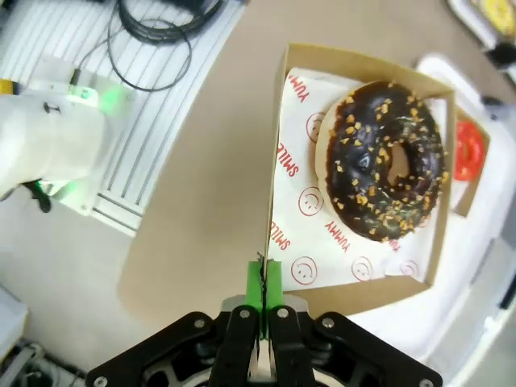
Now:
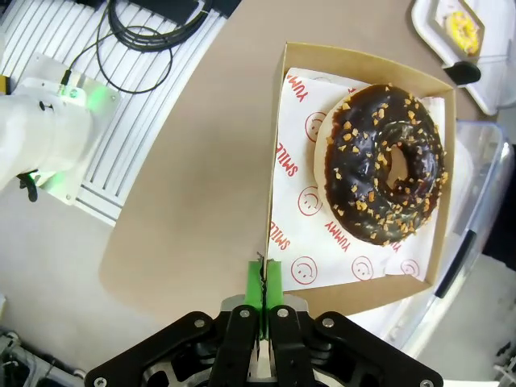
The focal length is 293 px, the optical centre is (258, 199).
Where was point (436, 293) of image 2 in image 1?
[500, 305]
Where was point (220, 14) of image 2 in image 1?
[241, 3]
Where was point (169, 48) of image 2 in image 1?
[188, 41]
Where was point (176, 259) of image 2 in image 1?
[205, 273]
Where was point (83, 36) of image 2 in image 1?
[93, 34]
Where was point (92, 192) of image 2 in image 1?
[110, 201]
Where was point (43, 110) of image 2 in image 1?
[48, 112]
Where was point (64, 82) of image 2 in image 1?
[73, 82]
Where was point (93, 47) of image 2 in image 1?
[105, 44]
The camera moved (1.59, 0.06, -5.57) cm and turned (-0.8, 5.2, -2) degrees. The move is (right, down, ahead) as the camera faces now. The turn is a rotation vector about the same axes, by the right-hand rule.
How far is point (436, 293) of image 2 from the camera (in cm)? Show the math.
Same point in image 1: (500, 305)
Lens distortion: too large to triangulate
Depth ≈ 29.9 cm
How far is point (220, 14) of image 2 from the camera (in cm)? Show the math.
Same point in image 1: (241, 3)
Lens distortion: too large to triangulate
Depth ≈ 47.8 cm
